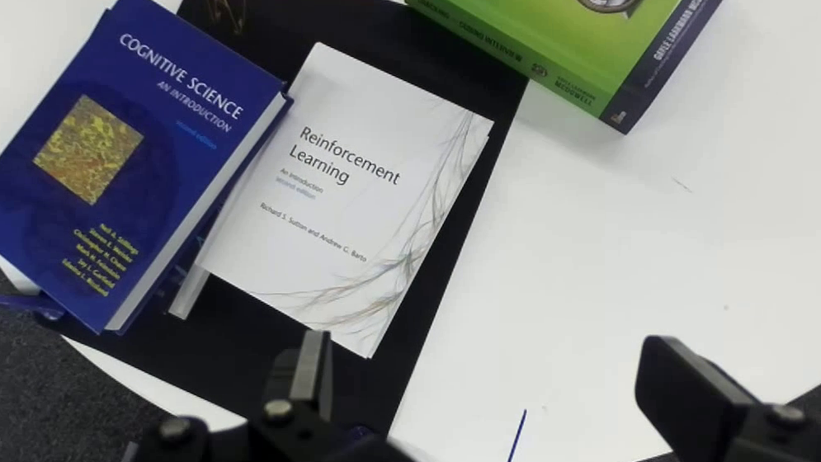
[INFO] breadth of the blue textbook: 25.5 cm
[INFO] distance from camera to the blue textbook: 47.9 cm
